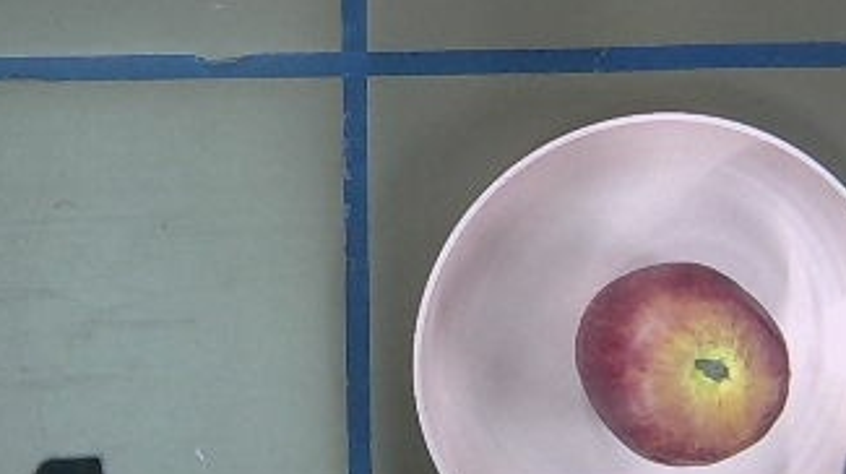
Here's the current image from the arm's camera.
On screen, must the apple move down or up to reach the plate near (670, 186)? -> up
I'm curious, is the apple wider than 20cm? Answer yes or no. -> No.
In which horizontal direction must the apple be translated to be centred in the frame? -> left
